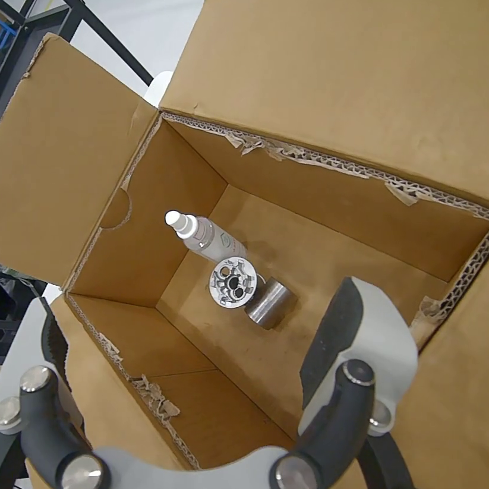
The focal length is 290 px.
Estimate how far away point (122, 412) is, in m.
0.226
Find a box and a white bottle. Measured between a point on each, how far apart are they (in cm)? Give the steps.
Box: at (352, 128), depth: about 17.3 cm
White bottle: at (202, 235), depth: about 29.3 cm
Gap across the image: about 11.1 cm
Depth gap = 29.3 - 17.3 = 12.0 cm
Distance = sqrt(gap across the image^2 + depth gap^2) = sqrt(11.1^2 + 12.0^2) = 16.3 cm
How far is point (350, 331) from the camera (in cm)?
7.8
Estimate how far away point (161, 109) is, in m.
0.297
